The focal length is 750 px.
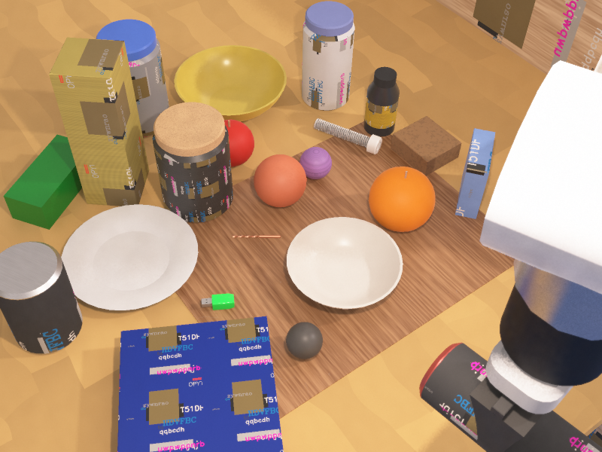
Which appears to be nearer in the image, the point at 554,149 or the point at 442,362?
the point at 554,149

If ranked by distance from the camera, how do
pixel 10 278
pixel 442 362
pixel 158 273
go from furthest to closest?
pixel 158 273 > pixel 10 278 > pixel 442 362

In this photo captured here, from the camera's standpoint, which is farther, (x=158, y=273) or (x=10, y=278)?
(x=158, y=273)

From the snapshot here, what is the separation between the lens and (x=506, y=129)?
1.069 metres

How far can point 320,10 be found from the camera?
39.59 inches

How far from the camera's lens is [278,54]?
1.177 meters

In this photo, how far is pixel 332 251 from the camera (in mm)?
910

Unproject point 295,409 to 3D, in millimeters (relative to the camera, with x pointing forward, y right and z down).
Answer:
(779, -6, 190)

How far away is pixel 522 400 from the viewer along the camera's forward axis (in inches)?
17.68

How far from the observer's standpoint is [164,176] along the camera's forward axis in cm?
89.3

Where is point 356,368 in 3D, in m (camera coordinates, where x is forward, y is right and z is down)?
(0.810, 0.060, 0.153)

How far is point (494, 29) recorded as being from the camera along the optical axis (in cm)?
120.2

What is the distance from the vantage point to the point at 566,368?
42.5 cm

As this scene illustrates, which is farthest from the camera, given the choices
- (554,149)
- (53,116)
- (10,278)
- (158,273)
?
(53,116)

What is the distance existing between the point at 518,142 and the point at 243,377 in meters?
0.494

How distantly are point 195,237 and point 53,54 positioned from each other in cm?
46.2

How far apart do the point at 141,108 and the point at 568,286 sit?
0.742 m

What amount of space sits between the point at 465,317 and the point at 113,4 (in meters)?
0.802

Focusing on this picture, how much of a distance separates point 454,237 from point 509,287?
0.305 feet

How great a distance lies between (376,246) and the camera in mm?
901

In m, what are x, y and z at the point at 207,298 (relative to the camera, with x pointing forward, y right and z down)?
(0.855, -0.107, 0.083)

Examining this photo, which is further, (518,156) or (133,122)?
(133,122)

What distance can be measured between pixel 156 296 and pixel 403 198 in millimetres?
309
